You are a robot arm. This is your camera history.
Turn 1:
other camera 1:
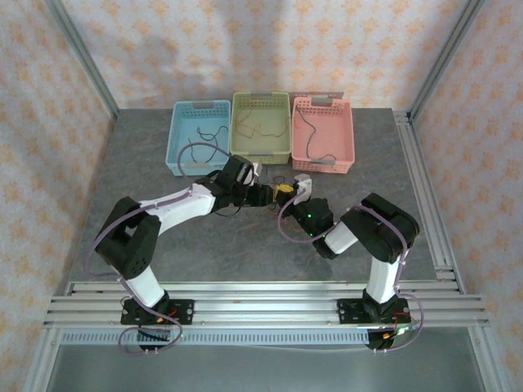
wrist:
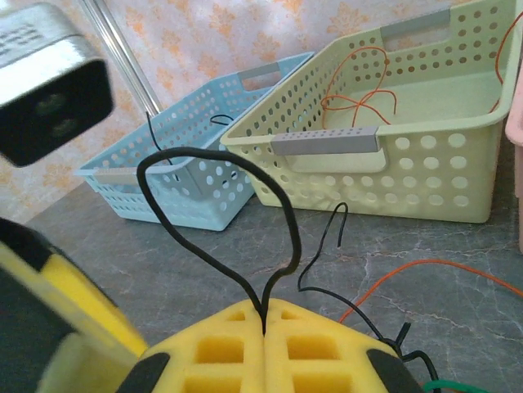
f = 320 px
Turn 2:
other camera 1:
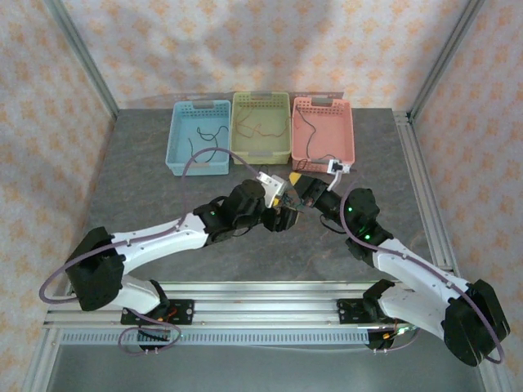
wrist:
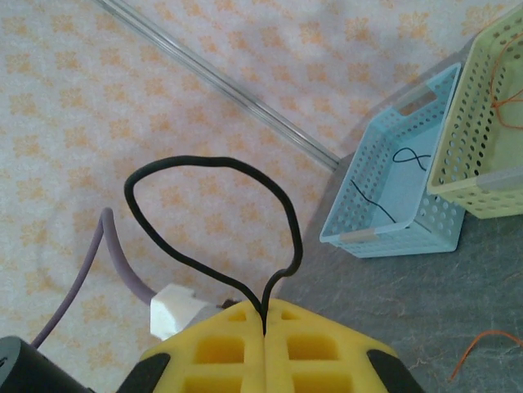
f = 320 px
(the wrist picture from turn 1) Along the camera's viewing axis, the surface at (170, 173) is 27.2 cm out.
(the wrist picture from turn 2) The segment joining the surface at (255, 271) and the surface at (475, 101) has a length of 57.7 cm.
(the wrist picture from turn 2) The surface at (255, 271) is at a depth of 79.8 cm.
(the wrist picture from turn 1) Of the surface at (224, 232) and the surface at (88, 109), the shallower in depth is the surface at (88, 109).
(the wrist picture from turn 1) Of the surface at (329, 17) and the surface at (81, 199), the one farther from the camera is the surface at (81, 199).
